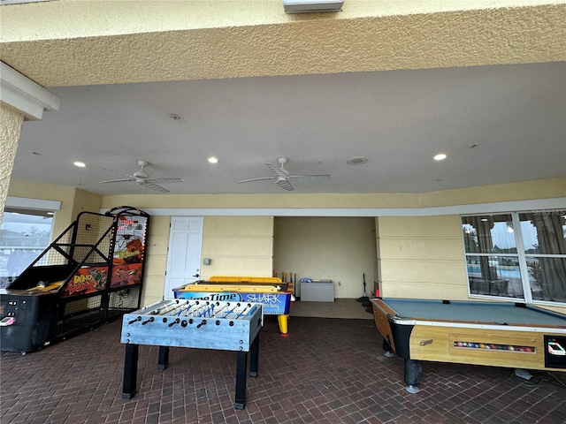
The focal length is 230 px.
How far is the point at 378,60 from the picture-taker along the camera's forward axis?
3.67 ft

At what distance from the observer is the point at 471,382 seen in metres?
2.85

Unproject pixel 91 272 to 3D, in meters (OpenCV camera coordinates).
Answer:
(-3.58, 1.13, 4.35)

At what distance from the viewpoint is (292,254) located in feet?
25.2

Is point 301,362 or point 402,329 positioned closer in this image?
point 402,329

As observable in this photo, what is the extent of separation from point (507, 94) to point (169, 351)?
192 inches

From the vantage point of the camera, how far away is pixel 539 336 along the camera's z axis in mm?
2416

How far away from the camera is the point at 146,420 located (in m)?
2.14

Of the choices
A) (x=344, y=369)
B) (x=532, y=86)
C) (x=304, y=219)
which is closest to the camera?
(x=532, y=86)

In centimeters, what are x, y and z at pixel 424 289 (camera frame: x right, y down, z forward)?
(306, 167, 502)

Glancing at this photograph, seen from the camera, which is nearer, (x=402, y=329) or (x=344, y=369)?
(x=402, y=329)

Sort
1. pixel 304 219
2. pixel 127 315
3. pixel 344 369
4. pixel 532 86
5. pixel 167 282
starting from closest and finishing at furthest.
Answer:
pixel 532 86, pixel 127 315, pixel 344 369, pixel 167 282, pixel 304 219

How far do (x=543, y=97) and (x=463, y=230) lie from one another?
3571 mm

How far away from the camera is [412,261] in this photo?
5180 millimetres

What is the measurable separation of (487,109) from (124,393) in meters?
4.59

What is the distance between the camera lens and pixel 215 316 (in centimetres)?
270

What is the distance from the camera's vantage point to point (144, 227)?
5.65 meters

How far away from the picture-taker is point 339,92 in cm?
200

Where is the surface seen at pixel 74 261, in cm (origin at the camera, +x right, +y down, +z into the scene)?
(-421, 99, 470)

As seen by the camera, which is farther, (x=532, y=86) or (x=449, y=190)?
(x=449, y=190)

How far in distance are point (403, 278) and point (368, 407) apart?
3.34 meters

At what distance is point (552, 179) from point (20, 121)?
663cm

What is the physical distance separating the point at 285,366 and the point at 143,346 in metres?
2.32
